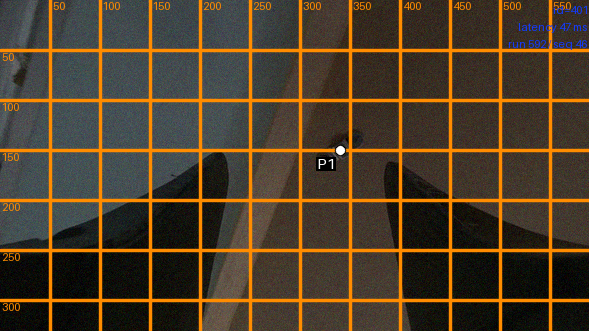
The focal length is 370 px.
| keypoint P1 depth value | 0.173 m |
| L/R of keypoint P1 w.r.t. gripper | Right |
